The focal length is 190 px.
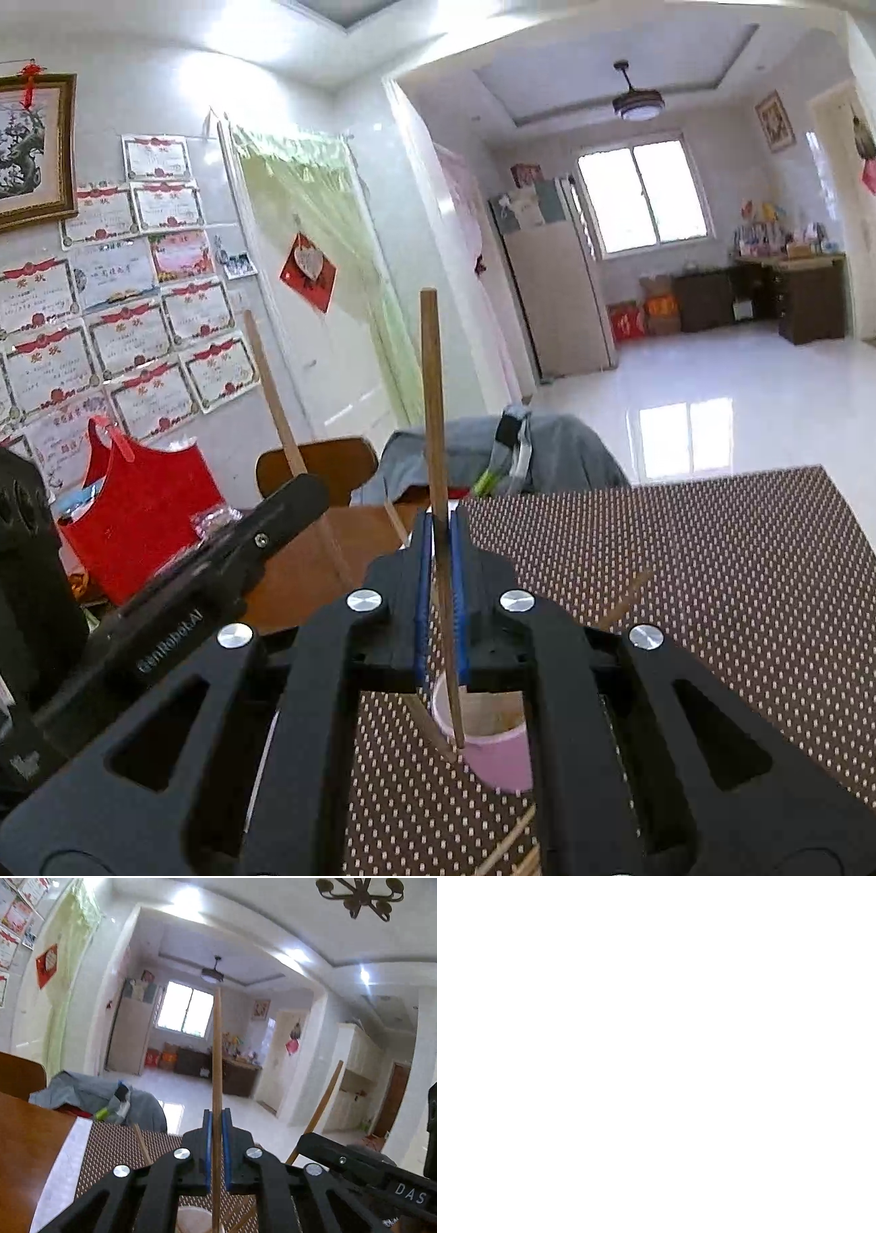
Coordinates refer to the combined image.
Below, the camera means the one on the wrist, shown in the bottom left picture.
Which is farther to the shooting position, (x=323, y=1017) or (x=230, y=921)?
(x=323, y=1017)

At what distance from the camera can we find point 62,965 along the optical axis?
1224 millimetres

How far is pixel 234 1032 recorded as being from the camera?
17.146ft

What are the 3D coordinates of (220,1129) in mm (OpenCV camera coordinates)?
(1, 43, 108)

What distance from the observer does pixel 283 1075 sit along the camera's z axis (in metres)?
3.693

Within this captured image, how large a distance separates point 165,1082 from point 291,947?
10.255 feet

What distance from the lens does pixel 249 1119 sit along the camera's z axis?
2.831m

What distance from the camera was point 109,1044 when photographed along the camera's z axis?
3.119 metres

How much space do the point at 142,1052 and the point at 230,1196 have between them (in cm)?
337.1

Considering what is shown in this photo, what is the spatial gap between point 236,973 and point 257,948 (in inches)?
74.62

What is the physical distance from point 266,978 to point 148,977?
2.478 meters

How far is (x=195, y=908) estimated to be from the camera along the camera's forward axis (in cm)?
183.0

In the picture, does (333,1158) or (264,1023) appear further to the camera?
(264,1023)

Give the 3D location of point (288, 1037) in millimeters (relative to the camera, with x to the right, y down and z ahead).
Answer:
(1443, -374, 3807)

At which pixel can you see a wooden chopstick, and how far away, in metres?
[217,1051], 0.141 metres

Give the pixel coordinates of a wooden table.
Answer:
(2, 1139)

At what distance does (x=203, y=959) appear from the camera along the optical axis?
149.70 inches

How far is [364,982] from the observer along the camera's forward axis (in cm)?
216.7
